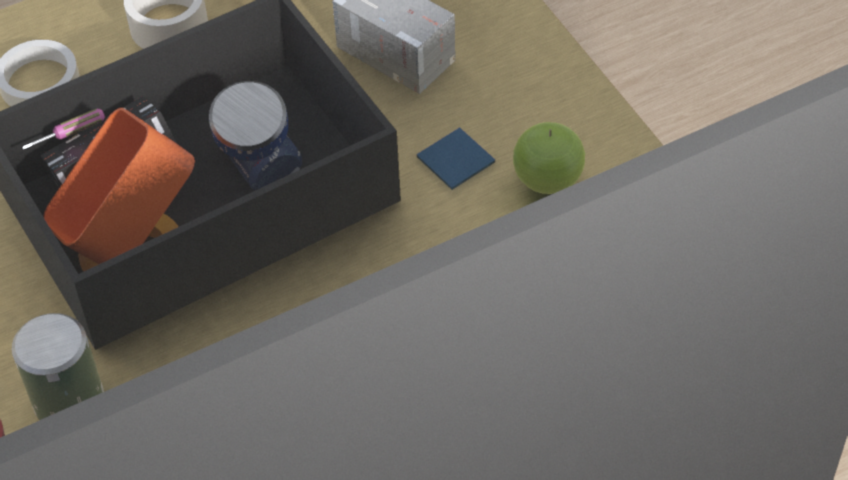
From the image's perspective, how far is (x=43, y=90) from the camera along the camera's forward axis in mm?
2029

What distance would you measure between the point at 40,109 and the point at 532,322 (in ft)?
2.514

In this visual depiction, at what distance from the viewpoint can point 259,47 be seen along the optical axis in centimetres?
202.2

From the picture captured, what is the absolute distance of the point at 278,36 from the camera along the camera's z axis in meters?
2.027

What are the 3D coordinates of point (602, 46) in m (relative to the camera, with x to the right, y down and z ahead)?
(0.348, -0.378, 3.349)

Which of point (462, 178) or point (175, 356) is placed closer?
point (175, 356)

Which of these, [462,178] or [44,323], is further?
[462,178]

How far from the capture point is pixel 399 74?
204.2 centimetres

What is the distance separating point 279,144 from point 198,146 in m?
0.147

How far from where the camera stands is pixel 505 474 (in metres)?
1.538

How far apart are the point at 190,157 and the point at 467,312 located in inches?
23.30

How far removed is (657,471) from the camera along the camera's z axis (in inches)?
66.81

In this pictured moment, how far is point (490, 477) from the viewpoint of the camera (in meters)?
1.528

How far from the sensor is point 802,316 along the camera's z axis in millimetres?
1606

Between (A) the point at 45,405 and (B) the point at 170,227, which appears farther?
(B) the point at 170,227

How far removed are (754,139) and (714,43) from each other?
6.751ft

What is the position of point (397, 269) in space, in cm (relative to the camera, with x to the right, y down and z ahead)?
(-1.9, 2.1, 124.9)
